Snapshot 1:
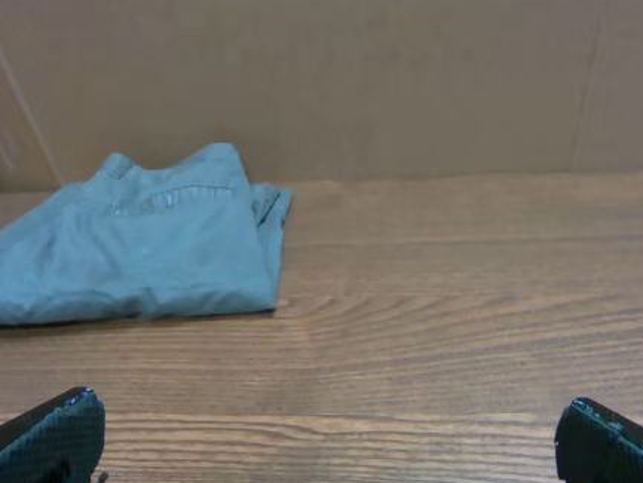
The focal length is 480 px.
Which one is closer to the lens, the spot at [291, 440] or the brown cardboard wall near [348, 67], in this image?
spot at [291, 440]
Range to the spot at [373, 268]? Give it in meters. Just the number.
0.436
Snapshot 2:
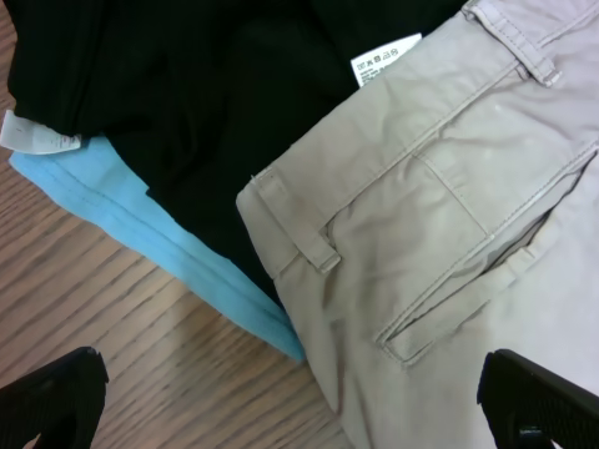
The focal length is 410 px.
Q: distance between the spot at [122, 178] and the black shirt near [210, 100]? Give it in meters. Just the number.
0.065
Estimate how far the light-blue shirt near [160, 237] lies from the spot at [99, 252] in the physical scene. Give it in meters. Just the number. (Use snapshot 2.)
0.033
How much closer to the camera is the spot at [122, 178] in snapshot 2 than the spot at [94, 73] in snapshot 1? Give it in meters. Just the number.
0.358
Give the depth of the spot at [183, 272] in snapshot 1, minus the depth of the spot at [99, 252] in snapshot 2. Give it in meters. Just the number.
0.189
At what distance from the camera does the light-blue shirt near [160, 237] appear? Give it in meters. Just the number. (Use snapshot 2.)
0.215
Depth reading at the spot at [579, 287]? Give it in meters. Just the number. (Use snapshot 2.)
0.201
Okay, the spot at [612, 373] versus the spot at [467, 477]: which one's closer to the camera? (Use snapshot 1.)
spot at [467, 477]
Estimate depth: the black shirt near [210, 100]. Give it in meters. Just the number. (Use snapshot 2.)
0.188
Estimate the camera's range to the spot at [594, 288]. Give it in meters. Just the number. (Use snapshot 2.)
0.203
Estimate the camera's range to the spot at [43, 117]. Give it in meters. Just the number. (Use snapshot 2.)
0.184
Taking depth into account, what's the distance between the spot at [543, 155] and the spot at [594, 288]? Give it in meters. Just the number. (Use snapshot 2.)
0.074
